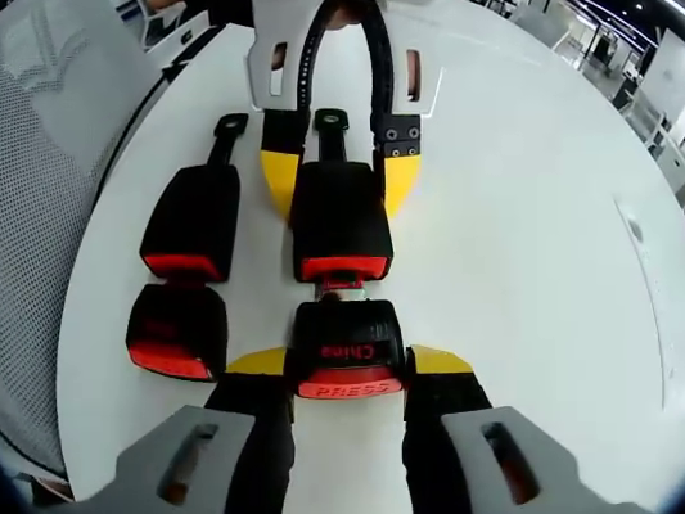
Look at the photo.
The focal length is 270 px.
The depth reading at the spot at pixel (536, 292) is 156 millimeters.
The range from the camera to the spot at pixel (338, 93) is 238 millimeters.
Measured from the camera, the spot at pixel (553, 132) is 264 millimeters away.
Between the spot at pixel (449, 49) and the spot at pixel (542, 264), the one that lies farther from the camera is the spot at pixel (449, 49).
